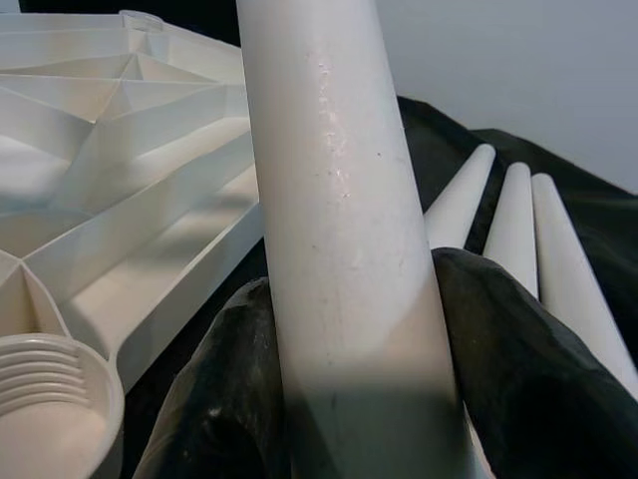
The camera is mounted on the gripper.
Depth reading at the point at (39,87) (m)? A rough figure will do. Answer in a sentence.
=> The z-distance from the camera to the point at (39,87) is 0.27 m.
The point at (340,280) or the point at (63,284): which one is nearer the camera? Answer in a sentence.
=> The point at (340,280) and the point at (63,284) differ in depth, and the closer of them is the point at (340,280).
Not the pixel distance, the real one: how far is the point at (63,284) from the point at (166,51) (m)? A rough figure will do. Answer in a sentence.
=> As the crow flies, the point at (63,284) to the point at (166,51) is 0.35 m.
